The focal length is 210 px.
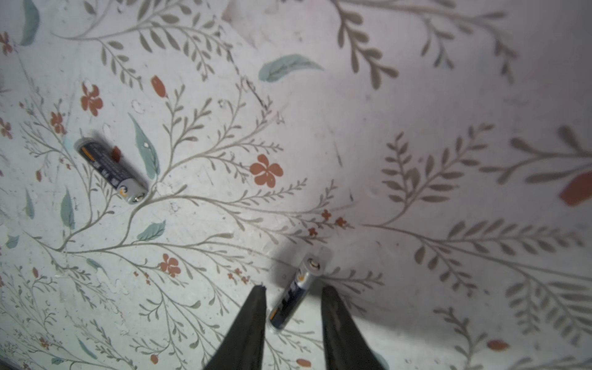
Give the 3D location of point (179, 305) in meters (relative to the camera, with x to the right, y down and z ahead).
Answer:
(-0.073, 0.075, 0.132)

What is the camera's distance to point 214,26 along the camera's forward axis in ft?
0.266

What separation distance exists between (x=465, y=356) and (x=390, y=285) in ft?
0.130

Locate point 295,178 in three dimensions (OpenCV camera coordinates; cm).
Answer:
(0.1, -0.1, 8.7)

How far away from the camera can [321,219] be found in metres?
0.088

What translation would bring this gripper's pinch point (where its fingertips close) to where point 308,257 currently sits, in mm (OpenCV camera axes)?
(8, -17, 0)

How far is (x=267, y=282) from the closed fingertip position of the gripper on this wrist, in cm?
1.7

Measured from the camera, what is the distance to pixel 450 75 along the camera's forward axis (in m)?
0.063

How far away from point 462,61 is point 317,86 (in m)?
0.044

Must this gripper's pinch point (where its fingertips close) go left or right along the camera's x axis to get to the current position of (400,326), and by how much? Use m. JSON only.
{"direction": "right", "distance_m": 0.047}

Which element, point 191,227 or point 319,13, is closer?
point 319,13

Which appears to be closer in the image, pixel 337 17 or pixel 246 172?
pixel 337 17

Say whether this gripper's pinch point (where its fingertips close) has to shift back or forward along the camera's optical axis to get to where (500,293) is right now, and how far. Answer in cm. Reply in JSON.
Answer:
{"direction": "back", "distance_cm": 2.0}

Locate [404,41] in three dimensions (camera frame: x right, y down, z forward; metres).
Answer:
(0.035, -0.041, 0.065)

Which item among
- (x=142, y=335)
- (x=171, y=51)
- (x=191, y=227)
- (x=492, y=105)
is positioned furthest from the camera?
(x=142, y=335)

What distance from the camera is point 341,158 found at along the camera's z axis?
0.260 feet

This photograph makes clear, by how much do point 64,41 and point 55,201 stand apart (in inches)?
4.02

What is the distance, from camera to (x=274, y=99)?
81mm

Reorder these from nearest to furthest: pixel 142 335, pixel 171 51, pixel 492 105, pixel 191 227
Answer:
pixel 492 105
pixel 171 51
pixel 191 227
pixel 142 335

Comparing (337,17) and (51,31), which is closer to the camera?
(337,17)

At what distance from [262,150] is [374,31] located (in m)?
0.056

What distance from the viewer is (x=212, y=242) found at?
11.0cm

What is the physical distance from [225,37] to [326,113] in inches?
1.93

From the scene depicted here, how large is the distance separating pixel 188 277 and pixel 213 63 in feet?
0.360

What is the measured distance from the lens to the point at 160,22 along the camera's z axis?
0.287 ft

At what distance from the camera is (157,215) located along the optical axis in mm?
117

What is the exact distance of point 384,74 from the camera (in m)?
0.068
